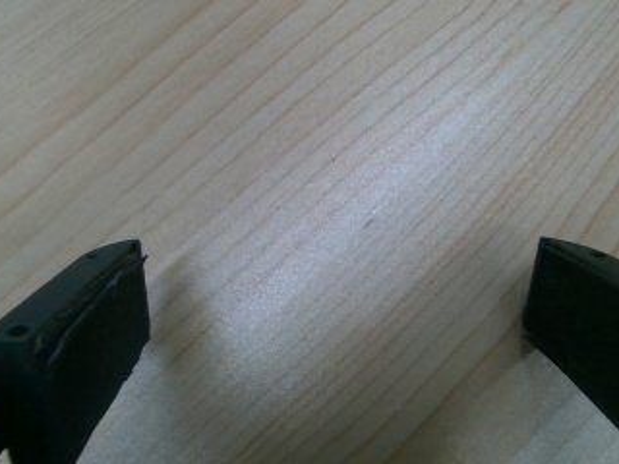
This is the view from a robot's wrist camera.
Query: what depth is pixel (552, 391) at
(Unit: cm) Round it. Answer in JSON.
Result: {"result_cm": 9}
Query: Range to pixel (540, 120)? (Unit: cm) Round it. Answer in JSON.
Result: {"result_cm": 11}
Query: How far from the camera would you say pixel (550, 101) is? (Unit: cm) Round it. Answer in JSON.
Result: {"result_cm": 11}
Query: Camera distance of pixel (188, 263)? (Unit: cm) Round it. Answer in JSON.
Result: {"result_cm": 10}
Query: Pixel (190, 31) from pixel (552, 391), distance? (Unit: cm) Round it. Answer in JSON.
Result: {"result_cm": 13}
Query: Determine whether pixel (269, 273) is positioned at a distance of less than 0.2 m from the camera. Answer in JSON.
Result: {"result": true}
